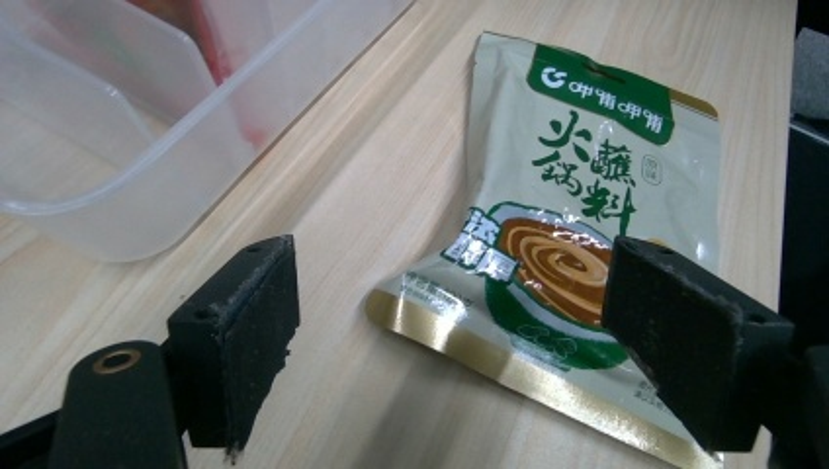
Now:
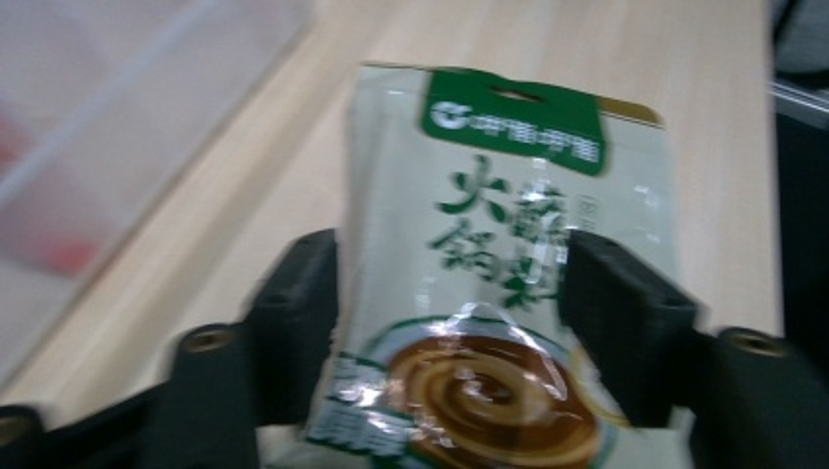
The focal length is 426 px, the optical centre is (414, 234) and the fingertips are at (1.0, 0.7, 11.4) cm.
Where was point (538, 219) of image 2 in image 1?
[612, 164]
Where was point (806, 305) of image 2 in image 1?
[808, 292]
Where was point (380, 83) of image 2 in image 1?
[501, 46]
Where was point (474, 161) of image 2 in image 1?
[567, 113]
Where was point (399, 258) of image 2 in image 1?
[511, 165]
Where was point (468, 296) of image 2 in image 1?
[557, 200]
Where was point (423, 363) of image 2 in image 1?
[525, 233]
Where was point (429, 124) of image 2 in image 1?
[536, 81]
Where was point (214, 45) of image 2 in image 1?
out of view
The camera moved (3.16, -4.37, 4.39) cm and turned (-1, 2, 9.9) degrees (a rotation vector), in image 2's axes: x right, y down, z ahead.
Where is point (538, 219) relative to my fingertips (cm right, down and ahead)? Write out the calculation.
Match in image 1: (612, 164)
Lens distortion: small
With the camera's turn undone = (612, 164) rotated by (1, -2, -9.9) degrees = (580, 126)
Parallax in y = 126 - 219 = -93 px
Pixels from centre = 126 - 234 = -108 px
Depth = (focal length × move down - pixels from centre × move ahead) / parallax = (426 × (-4.37) - (-108) × 4.39) / (-93) = (-1861.62 - (-474.12)) / (-93) = -1387.5 / (-93) = 14.9 cm
Right of the camera = (x - centre x) × depth / focal length = (538 - 414) × 14.9 / 426 = 4.3 cm
Down from the camera = (y - centre y) × depth / focal length = (219 - 234) × 14.9 / 426 = -0.5 cm
Offset = (right, down, depth) - fingertips = (4.3, -0.5, 14.9) - (1.0, 0.7, 11.4) = (3.3, -1.2, 3.5) cm
Would the fingertips close on that exact spot? no
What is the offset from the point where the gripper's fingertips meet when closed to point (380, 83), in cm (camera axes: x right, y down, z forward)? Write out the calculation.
Match in image 1: (501, 46)
Lens distortion: small
With the camera's turn undone = (501, 46) rotated by (1, -2, -9.9) degrees = (452, 27)
Parallax in x = 452 - 380 = 72 px
Pixels from centre = 452 - 414 = 38 px
Depth = (focal length × move right - pixels from centre × move ahead) / parallax = (426 × 3.16 - 38 × 4.39) / 72 = (1346.16 - 166.82) / 72 = 1179.34 / 72 = 16.4 cm
Right of the camera = (x - centre x) × depth / focal length = (380 - 414) × 16.4 / 426 = -1.3 cm
Down from the camera = (y - centre y) × depth / focal length = (83 - 234) × 16.4 / 426 = -5.8 cm
Offset = (right, down, depth) - fingertips = (-1.3, -5.8, 16.4) - (1.0, 0.7, 11.4) = (-2.3, -6.5, 5.0) cm
Would the fingertips close on that exact spot? no
